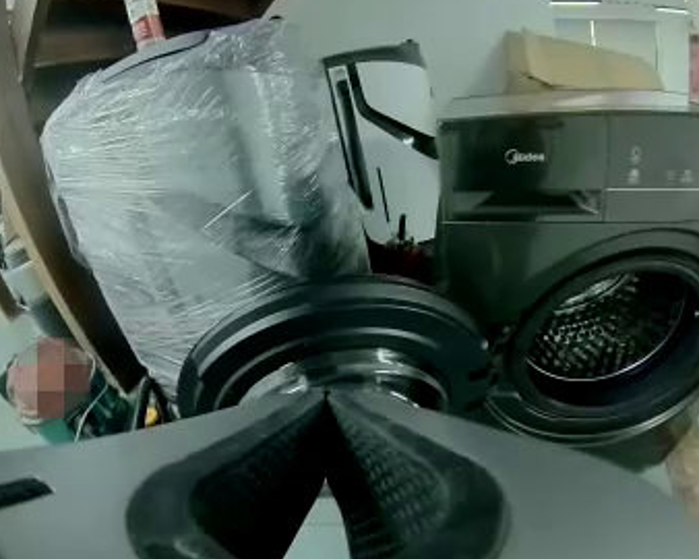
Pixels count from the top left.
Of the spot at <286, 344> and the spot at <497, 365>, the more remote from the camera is the spot at <497, 365>.
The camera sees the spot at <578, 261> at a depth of 37.6 centimeters.
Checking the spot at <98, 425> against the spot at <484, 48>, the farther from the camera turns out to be the spot at <484, 48>.
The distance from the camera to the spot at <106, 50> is 83.0 centimeters.
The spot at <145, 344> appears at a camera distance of 76.2 centimeters.
